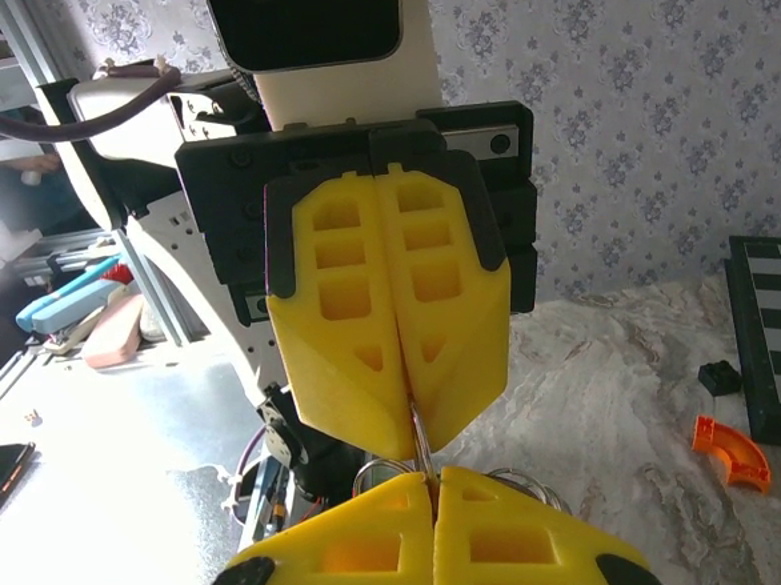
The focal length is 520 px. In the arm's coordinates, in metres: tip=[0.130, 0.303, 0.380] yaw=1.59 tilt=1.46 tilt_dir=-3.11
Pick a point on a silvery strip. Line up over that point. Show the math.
Silvery strip: at (417, 432)
Going straight down, the gripper lands: below the picture
Error right in the picture: about -0.002 m
Error up in the picture: about 0.006 m
Picture right, in the arm's axes = (cos(yaw), sin(yaw)) = (cos(1.59), sin(1.59)) = (-0.019, 1.000)
Picture up, in the arm's axes = (-sin(yaw), cos(yaw)) = (-1.000, -0.019)
Move = error right * picture right + error up * picture up = -0.002 * (-0.019, 1.000) + 0.006 * (-1.000, -0.019) = (-0.006, -0.002) m
New position = tip + move = (0.130, 0.303) + (-0.006, -0.002) = (0.124, 0.301) m
Length of the move = sqrt((-0.006)^2 + (-0.002)^2) = 0.006 m
Lined up before the move (within 0.02 m)? 0.006 < 0.02, so yes
